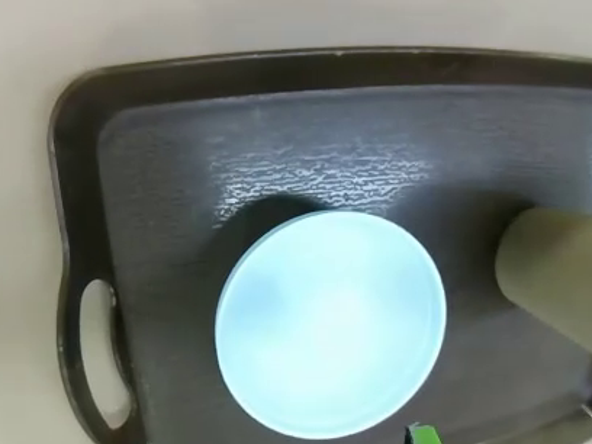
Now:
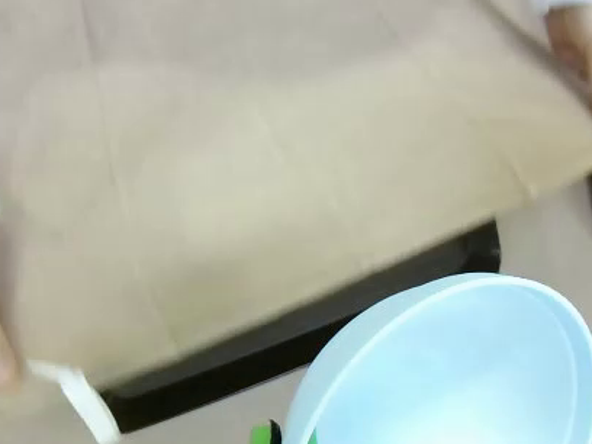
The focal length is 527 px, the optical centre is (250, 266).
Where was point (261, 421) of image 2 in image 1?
out of view
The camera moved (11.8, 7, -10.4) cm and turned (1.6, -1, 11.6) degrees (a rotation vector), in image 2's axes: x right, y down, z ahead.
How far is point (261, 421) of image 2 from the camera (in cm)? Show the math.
In image 1: out of view, so can't triangulate
Depth ≈ 47.7 cm
